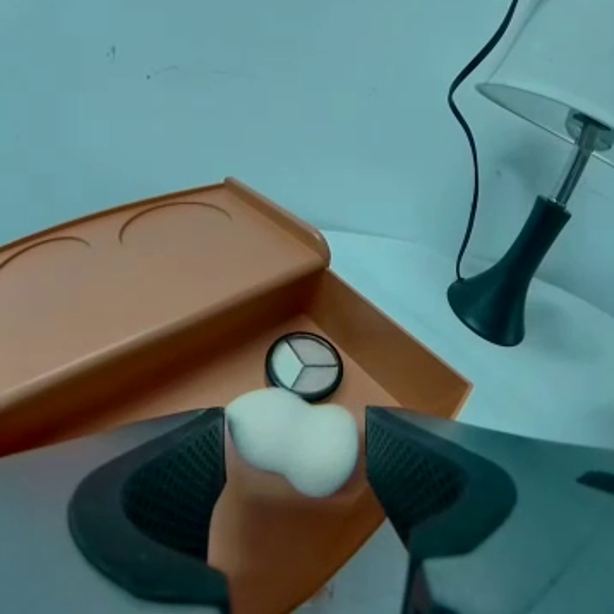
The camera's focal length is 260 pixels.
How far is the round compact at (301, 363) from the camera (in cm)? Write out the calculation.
Real size ≈ 4.9 cm
Edges: (270, 349), (341, 381)
Size in the image = √((341 - 270)² + (381 - 349)²) = 78 px
Depth = focal length · real size / size in the image = 260 · 4.9 / 78 = 16.3 cm
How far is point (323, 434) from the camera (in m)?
0.087
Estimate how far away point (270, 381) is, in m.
0.153
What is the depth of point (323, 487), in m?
0.079
